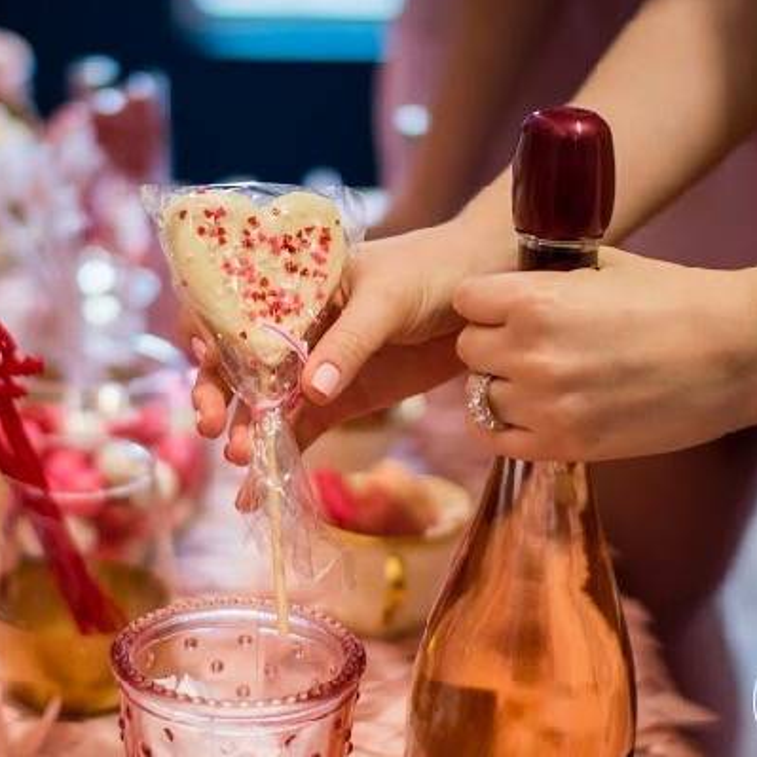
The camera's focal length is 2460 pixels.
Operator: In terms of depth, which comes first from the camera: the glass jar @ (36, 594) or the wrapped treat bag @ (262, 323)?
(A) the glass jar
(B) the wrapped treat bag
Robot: (B) the wrapped treat bag
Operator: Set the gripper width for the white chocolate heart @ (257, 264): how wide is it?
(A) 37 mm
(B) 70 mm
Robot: (B) 70 mm
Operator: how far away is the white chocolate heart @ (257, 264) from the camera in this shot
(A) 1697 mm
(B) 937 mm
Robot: (B) 937 mm
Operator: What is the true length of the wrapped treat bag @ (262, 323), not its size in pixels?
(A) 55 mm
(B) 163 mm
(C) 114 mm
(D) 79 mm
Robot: (B) 163 mm
